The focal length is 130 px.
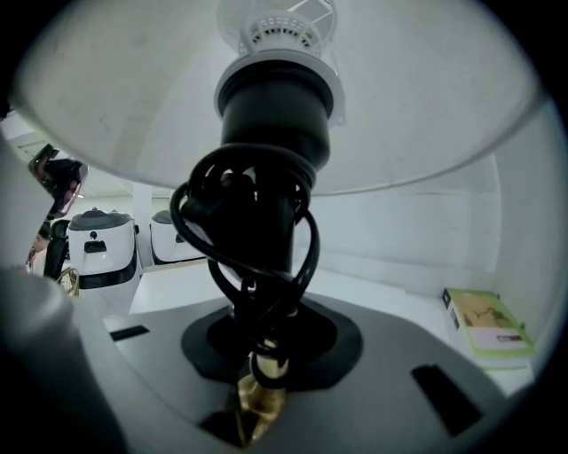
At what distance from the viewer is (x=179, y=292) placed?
0.314 metres

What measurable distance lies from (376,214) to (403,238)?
0.355 ft

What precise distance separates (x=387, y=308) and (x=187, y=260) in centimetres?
119.7

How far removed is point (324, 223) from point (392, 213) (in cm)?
23.8

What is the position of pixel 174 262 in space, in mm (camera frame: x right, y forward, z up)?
(-827, 835, -281)

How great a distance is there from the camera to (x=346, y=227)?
0.438 metres

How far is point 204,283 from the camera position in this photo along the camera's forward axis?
0.383 metres

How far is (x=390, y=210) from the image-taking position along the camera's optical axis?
1.096 feet

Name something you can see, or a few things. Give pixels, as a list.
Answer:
- brass stem (259,400)

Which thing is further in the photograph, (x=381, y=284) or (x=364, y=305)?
(x=381, y=284)

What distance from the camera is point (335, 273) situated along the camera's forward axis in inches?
17.77

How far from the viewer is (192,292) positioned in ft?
1.063

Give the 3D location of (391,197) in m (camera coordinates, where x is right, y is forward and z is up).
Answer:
(0.319, 0.328, 0.085)

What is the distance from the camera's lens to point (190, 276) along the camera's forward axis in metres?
0.424

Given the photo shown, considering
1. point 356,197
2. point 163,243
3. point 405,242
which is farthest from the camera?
point 163,243

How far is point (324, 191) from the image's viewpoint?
0.491 meters

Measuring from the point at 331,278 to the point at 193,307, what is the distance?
407mm

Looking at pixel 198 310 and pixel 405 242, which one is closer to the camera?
pixel 198 310
